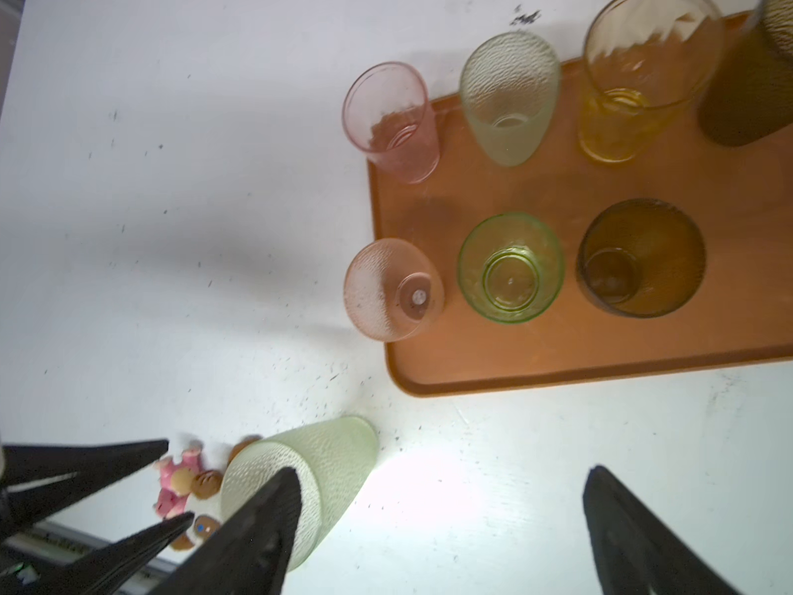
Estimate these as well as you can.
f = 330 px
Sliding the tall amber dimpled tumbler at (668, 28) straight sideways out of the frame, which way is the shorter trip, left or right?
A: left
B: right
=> B
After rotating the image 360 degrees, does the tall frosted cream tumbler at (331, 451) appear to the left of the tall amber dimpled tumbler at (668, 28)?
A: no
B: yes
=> B
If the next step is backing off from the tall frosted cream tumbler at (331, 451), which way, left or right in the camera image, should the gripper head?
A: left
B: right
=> B
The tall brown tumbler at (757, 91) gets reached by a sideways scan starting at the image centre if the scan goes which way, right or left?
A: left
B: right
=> B
